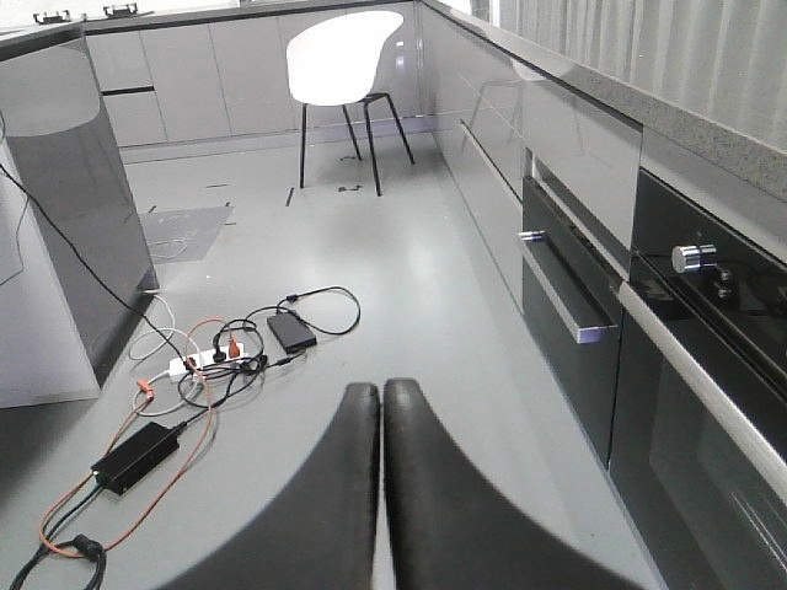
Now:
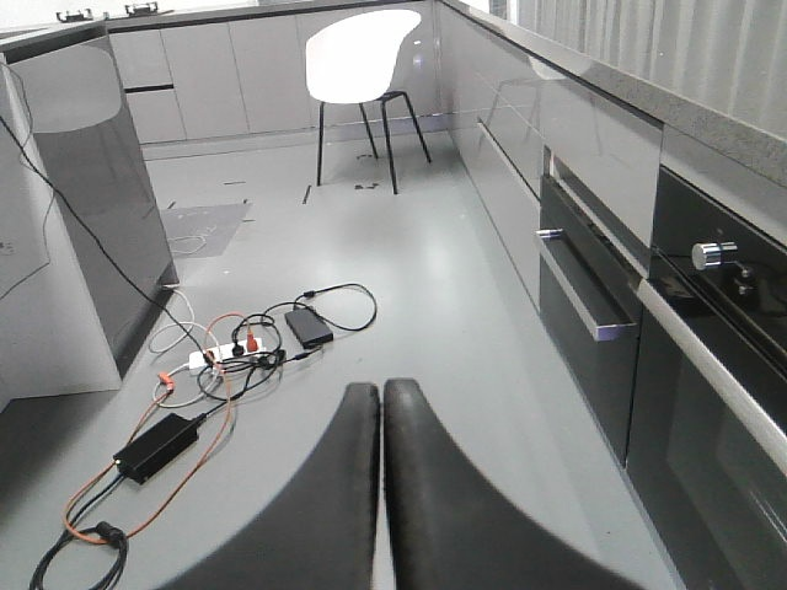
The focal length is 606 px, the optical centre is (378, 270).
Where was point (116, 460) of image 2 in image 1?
[94, 471]
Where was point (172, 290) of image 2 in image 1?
[152, 296]
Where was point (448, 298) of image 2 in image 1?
[431, 300]
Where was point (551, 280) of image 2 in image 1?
[533, 282]
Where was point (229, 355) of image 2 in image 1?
[210, 362]
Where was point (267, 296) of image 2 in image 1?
[249, 301]
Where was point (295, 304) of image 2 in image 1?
[278, 308]
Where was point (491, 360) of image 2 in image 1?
[475, 363]
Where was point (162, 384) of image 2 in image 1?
[142, 392]
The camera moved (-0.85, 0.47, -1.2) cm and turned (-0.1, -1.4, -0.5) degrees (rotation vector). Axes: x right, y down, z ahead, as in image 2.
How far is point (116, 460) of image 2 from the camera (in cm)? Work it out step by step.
Same point in image 1: (94, 471)
Lens distortion: small
Without the rotation = (94, 471) rotated by (0.1, 1.4, 0.5) degrees = (110, 465)
Shift in x = 110 − 116 = -6 px, too small to triangulate
Estimated depth ≈ 137.6 cm
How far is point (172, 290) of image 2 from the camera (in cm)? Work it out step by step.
Same point in image 1: (152, 296)
Lens distortion: small
Without the rotation = (152, 296) rotated by (0.1, 1.4, 0.5) degrees = (169, 293)
Shift in x = 169 − 172 = -3 px, too small to triangulate
Estimated depth ≈ 220.3 cm
